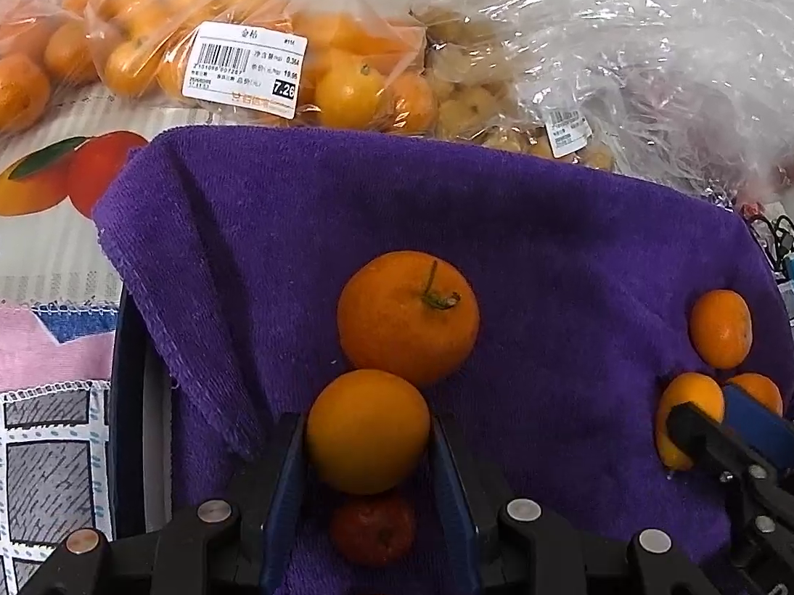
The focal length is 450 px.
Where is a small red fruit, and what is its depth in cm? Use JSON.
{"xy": [374, 528], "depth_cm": 11.2}
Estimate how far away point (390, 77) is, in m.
0.179
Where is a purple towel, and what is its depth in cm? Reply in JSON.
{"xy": [557, 258], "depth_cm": 18.6}
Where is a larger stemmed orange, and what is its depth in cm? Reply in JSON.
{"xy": [408, 316], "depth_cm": 12.1}
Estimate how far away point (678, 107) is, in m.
0.174
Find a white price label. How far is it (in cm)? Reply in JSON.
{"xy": [247, 70], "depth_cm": 16.5}
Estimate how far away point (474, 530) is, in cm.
7.3
